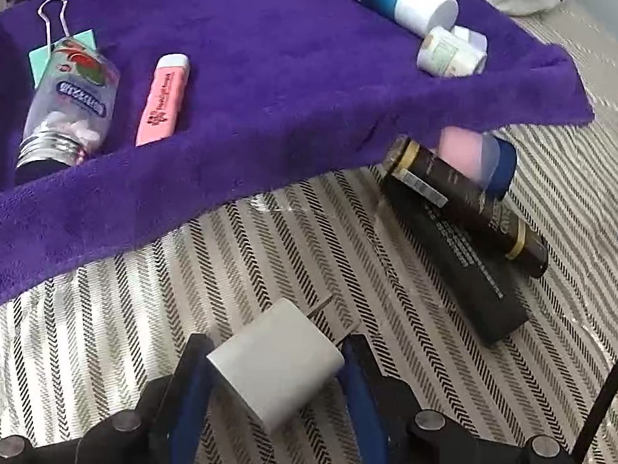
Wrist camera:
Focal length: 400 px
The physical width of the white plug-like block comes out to 1 in.
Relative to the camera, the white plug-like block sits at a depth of 4 in.
